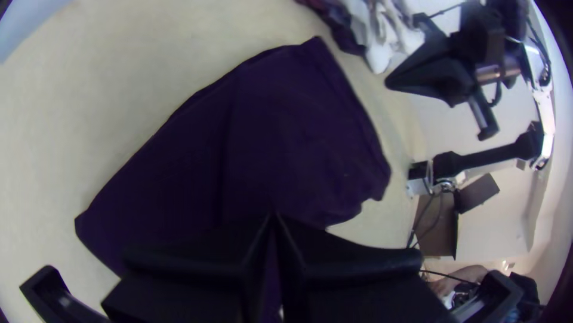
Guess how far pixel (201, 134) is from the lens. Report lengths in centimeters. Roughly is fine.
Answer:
17 cm
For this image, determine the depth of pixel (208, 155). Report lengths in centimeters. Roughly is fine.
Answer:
17 cm
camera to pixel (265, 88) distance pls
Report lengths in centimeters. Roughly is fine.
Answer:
22 cm
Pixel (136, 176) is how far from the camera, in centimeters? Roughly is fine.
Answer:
14 cm
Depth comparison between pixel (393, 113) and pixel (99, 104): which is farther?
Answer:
pixel (393, 113)
